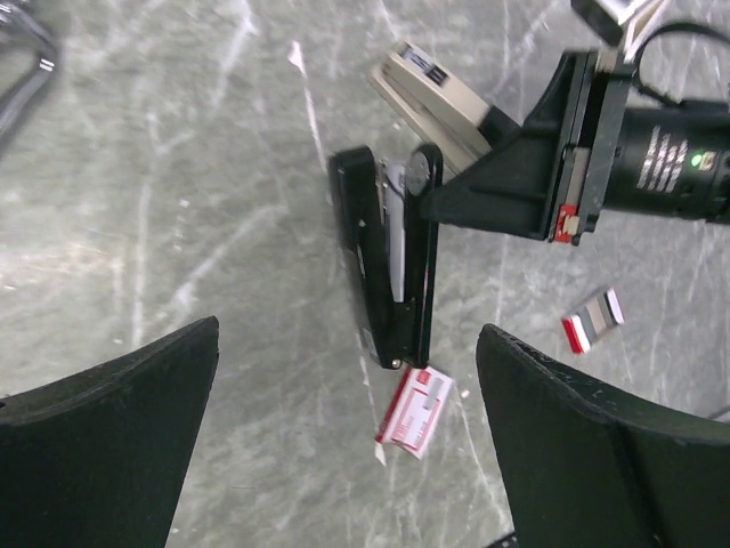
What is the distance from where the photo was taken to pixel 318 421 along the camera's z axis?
32.3 centimetres

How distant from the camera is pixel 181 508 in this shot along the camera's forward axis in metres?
0.284

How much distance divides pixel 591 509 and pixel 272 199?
0.910 feet

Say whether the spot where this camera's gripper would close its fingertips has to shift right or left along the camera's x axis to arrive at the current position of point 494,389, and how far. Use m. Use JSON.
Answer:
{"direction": "right", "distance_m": 0.043}

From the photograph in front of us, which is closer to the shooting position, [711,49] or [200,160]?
[200,160]

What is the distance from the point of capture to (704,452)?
49 mm

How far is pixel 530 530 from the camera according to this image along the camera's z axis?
10.0 cm

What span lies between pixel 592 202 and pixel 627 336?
0.999 ft

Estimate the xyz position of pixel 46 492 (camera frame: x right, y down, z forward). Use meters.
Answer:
(-0.050, 0.034, 0.070)

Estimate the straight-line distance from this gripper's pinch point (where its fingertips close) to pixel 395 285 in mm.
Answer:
149

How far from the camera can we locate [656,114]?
22.1cm

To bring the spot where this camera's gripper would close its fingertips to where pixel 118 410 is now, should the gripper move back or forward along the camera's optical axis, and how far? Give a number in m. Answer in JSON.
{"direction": "back", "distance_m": 0.060}

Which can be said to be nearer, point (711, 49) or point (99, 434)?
point (99, 434)

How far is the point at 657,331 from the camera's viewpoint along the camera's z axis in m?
0.481

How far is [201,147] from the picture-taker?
296 mm

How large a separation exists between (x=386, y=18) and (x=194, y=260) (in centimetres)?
24.4

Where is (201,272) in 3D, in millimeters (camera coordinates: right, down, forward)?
(-107, -3, 294)

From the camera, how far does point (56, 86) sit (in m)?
0.263

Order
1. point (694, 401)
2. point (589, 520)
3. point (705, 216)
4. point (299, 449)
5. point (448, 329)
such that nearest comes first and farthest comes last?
point (589, 520) < point (705, 216) < point (299, 449) < point (448, 329) < point (694, 401)

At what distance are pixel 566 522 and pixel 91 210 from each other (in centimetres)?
28.8

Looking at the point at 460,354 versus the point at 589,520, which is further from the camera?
the point at 460,354

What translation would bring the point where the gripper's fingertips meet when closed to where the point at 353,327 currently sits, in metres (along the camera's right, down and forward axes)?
(-0.002, 0.020, 0.187)

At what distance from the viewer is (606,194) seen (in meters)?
0.236

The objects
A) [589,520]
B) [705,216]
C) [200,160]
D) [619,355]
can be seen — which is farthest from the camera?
[619,355]

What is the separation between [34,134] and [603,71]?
315mm

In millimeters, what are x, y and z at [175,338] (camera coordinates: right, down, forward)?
(-52, 17, 122)

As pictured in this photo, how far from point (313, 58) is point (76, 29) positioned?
5.92 inches
